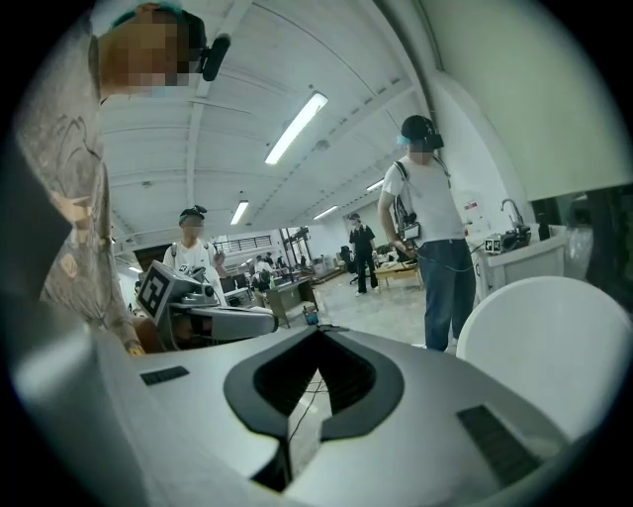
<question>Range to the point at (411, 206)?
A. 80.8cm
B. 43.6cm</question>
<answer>A. 80.8cm</answer>
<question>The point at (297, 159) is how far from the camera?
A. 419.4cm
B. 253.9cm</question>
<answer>B. 253.9cm</answer>
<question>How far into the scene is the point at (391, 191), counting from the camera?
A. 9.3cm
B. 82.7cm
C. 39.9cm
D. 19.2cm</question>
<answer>B. 82.7cm</answer>
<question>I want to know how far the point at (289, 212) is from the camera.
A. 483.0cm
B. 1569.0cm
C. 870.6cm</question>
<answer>A. 483.0cm</answer>
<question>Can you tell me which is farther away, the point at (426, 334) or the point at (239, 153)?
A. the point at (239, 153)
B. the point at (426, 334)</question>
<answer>A. the point at (239, 153)</answer>
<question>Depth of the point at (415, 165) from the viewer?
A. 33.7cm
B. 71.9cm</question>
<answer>B. 71.9cm</answer>
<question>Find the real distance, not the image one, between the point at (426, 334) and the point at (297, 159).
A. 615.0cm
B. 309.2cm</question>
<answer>B. 309.2cm</answer>
